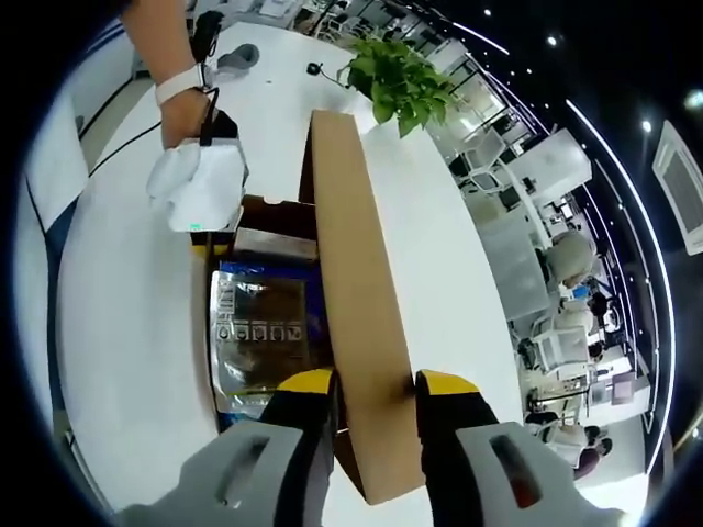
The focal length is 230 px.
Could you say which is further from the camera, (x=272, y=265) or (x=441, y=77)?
(x=441, y=77)

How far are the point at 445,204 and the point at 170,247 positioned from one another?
0.780m

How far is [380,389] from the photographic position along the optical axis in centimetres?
10.1

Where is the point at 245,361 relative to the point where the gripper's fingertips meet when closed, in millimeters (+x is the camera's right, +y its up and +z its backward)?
(-142, -47, -87)

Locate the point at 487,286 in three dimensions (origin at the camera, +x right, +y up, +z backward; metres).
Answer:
(0.416, -0.063, -0.722)

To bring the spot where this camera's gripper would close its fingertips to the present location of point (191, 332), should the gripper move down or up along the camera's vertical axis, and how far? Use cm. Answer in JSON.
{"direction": "down", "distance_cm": 2.9}

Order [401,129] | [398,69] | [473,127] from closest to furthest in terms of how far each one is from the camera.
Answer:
[398,69]
[401,129]
[473,127]

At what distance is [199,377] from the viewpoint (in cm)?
21.7

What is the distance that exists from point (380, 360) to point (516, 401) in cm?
86.2

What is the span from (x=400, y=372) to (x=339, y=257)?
0.068m

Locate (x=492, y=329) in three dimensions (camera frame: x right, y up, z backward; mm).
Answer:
(401, -197, -641)

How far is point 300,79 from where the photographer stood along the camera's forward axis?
0.602 metres

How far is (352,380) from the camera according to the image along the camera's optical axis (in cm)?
10.2

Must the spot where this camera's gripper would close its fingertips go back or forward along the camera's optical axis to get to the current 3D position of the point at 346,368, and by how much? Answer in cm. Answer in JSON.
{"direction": "back", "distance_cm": 2.3}

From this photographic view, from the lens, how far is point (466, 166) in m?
2.139

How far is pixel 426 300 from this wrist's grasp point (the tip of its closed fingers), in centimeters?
39.9

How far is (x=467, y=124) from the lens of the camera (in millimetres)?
4085

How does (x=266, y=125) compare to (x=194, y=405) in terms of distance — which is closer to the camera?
(x=194, y=405)

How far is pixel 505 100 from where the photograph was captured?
3.959 metres

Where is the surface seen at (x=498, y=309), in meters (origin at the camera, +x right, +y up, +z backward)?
(0.466, -0.146, -0.718)

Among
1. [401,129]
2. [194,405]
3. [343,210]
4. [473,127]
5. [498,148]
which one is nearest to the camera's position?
[343,210]

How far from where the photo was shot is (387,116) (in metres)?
0.521

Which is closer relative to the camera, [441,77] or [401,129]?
[441,77]

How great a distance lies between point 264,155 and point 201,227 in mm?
320

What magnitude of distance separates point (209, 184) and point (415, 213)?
0.551 meters

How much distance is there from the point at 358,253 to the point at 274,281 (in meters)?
0.180

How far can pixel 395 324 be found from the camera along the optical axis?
11.6cm
